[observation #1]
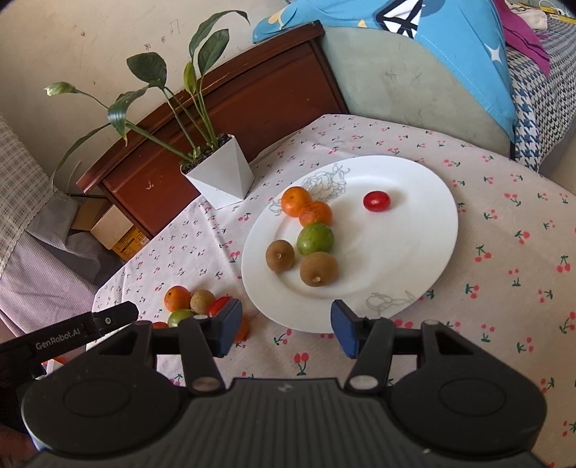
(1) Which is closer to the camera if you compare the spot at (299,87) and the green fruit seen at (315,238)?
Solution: The green fruit seen at (315,238).
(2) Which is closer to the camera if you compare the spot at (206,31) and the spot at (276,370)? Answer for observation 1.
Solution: The spot at (276,370).
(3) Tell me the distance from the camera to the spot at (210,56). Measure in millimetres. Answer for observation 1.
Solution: Approx. 310 mm.
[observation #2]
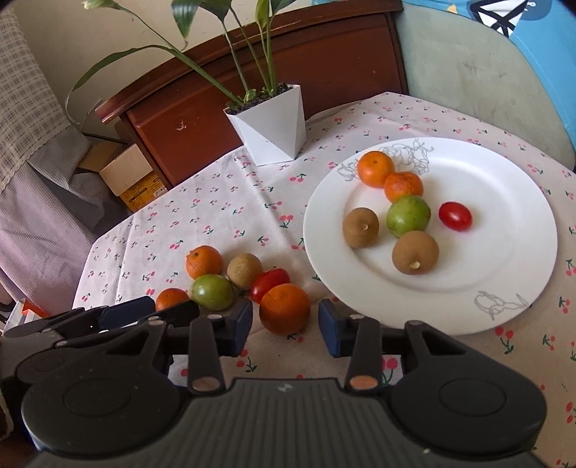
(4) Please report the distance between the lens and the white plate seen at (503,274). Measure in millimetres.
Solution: Approx. 125 mm.
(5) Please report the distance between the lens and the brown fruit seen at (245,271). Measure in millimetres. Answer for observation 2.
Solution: Approx. 191 mm.
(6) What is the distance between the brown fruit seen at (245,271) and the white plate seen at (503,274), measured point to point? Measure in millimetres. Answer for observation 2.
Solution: Approx. 178 mm.
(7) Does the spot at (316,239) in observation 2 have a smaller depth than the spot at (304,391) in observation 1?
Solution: No.
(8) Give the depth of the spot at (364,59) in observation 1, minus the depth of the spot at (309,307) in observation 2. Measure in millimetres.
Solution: 174 mm.
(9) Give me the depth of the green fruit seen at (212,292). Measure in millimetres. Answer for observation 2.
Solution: Approx. 185 mm.
